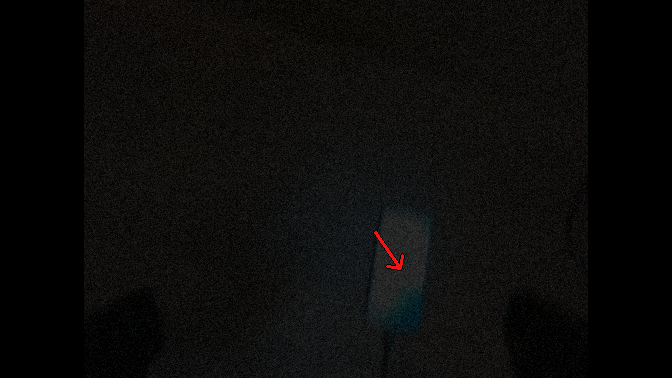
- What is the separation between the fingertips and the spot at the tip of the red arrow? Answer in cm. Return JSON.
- {"estimate_cm": 40}
